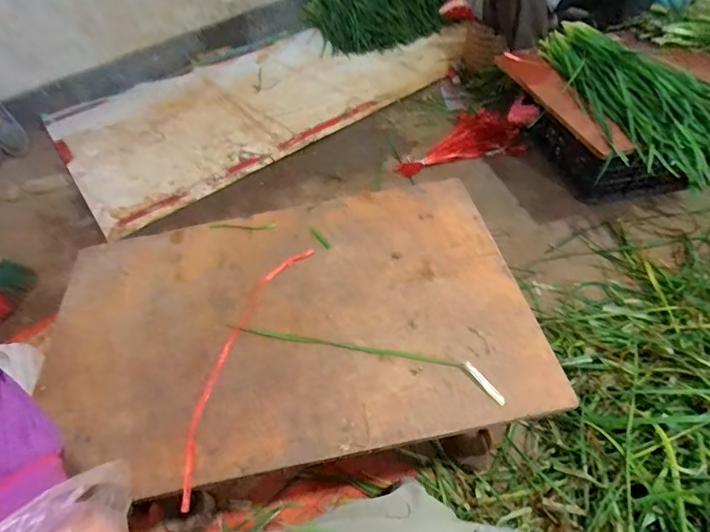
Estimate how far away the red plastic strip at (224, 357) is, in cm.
54.4
